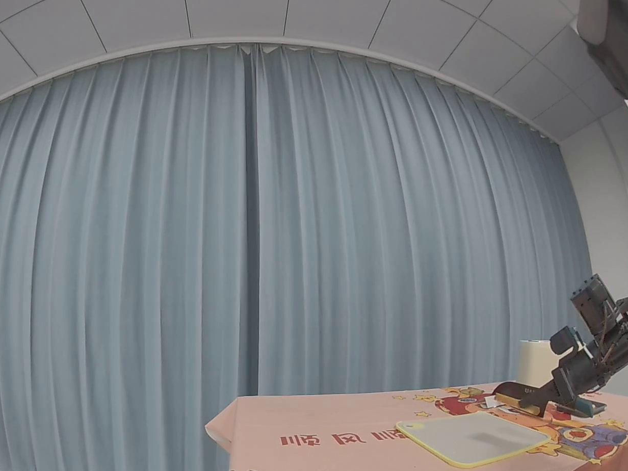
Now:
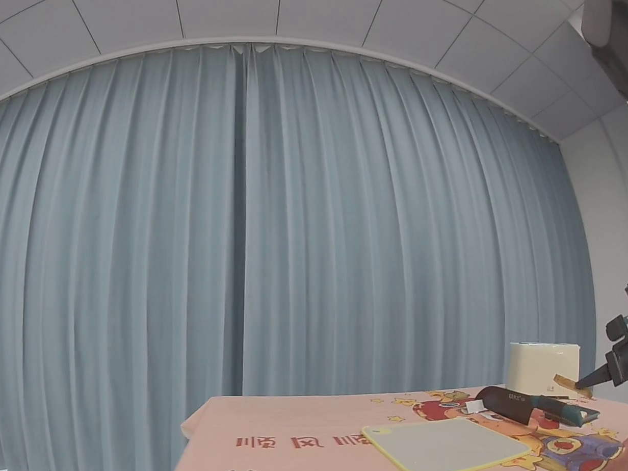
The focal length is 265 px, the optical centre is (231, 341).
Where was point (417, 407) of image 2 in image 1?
[438, 403]
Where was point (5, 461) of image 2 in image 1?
[12, 465]
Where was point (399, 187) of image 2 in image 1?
[408, 188]
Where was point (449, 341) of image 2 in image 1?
[456, 339]
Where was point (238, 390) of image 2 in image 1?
[253, 389]
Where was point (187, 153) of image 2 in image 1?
[198, 153]
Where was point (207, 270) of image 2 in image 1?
[221, 270]
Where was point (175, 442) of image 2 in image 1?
[189, 443]
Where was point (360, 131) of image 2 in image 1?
[368, 132]
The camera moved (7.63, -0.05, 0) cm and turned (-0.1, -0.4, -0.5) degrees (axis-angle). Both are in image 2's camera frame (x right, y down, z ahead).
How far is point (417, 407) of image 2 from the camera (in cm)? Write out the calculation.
Same point in image 1: (438, 403)
Lens distortion: too large to triangulate
Depth by eye ≈ 56.6 cm
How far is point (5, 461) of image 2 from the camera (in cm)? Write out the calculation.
Same point in image 1: (12, 465)
Lens distortion: too large to triangulate
Depth by eye ≈ 126.5 cm
